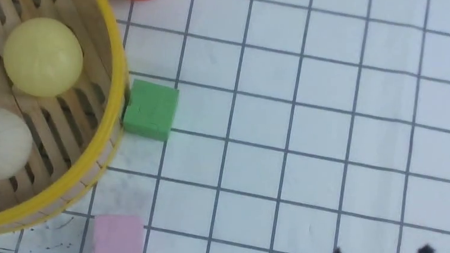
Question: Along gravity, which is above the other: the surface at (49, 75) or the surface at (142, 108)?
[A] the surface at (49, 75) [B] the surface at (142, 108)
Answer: A

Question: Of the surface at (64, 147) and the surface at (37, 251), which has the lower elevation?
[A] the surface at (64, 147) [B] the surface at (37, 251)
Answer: B

